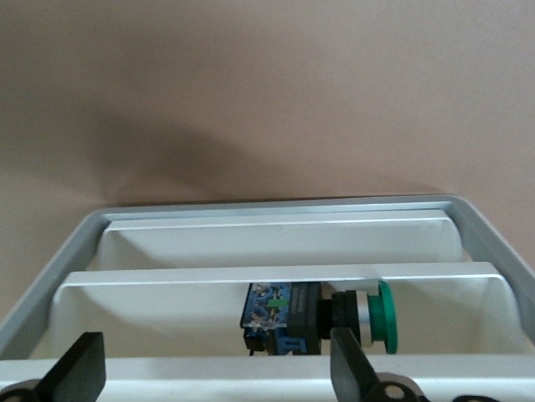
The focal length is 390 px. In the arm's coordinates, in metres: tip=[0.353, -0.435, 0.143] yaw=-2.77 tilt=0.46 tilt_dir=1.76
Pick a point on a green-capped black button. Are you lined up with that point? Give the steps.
Green-capped black button: at (324, 315)
Spot straight below the gripper: (245, 175)
Offset right in the picture ≈ 0.050 m
Offset up in the picture ≈ -0.021 m
Picture right, in the arm's axes = (cos(yaw), sin(yaw)) = (cos(-2.77), sin(-2.77)) = (-0.932, -0.363)
Picture up, in the arm's axes = (-sin(yaw), cos(yaw)) = (0.363, -0.932)
Move = offset right · picture right + offset up · picture up = 0.050 · (-0.932, -0.363) + (-0.021) · (0.363, -0.932) = (-0.054, 0.001) m
Goal = tip + move = (0.353, -0.435) + (-0.054, 0.001) = (0.299, -0.434) m
Distance to move = √((-0.054)² + 0.001²) = 0.054 m
Lined up (within 0.02 m)? 0.054 ≥ 0.02, so no
